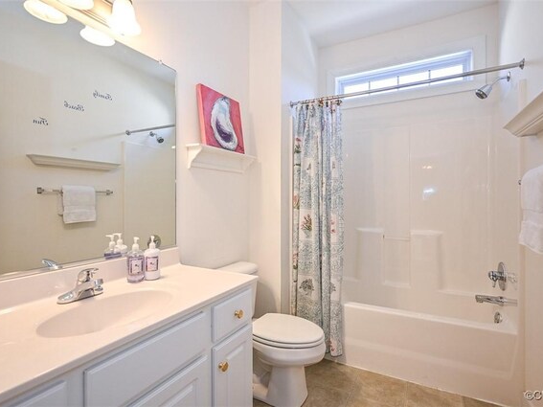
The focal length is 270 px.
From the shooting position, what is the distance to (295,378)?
153 centimetres

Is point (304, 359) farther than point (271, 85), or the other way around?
point (271, 85)

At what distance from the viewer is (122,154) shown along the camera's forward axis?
127 centimetres

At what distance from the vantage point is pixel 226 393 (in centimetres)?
107

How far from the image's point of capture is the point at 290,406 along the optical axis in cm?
151

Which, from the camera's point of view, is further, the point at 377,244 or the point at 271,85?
the point at 377,244

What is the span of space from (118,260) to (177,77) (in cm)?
103

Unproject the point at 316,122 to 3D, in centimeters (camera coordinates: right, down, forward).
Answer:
(34, -61, 200)

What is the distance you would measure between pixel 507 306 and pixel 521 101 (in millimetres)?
1285

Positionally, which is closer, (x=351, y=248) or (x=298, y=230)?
(x=298, y=230)

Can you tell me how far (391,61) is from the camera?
241cm

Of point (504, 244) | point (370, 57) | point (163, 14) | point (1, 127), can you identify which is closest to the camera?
point (1, 127)

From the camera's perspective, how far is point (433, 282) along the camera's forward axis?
2.23 m

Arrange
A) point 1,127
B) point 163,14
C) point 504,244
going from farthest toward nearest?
1. point 504,244
2. point 163,14
3. point 1,127

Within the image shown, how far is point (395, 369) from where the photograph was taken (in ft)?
5.80

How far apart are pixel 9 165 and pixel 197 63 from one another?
113 centimetres

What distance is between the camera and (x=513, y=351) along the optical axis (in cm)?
149

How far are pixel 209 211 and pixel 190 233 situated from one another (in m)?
0.20

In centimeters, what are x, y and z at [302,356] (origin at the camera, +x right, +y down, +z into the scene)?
(17, 82, 143)

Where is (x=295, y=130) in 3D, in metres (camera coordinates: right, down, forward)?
(0.19, -0.56, 2.06)

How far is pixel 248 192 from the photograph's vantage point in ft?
6.94

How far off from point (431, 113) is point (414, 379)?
2040 millimetres

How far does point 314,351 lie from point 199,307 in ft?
2.73
